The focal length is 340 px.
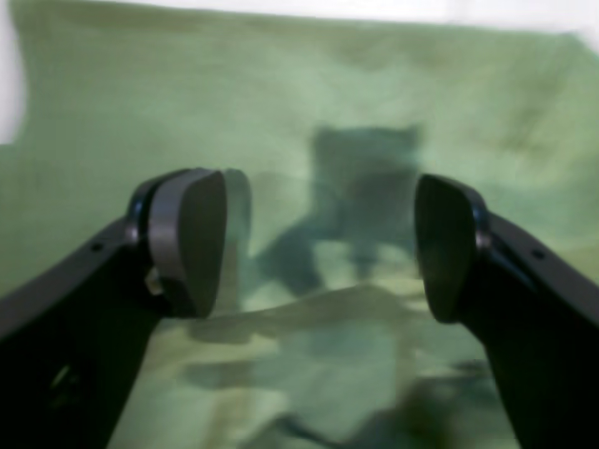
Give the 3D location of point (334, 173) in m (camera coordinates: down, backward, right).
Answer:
(-0.019, -0.129, 0.013)

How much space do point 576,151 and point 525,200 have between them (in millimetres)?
22

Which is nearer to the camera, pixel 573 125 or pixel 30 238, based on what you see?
pixel 573 125

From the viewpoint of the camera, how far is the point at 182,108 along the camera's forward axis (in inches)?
5.21

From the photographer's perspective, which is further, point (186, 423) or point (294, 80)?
point (186, 423)

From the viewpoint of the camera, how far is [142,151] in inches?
5.51

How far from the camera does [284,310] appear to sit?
0.487ft

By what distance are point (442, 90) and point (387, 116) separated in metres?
0.020

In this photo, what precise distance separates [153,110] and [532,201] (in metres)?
0.145

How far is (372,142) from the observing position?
0.124 metres

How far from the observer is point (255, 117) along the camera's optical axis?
0.423 ft

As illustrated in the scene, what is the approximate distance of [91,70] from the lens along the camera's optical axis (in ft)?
0.432

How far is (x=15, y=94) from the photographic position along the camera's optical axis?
5.49 inches

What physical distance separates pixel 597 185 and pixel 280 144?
0.371 ft

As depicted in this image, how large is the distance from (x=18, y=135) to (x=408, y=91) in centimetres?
15.3

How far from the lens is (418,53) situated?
110 millimetres

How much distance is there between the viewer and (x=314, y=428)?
0.163 m

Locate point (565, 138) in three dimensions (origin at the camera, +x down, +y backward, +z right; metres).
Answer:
(-0.029, -0.110, 0.090)

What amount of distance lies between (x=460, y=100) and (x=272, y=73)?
6.6 centimetres

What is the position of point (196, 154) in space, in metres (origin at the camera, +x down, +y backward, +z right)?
(-0.028, -0.137, -0.040)
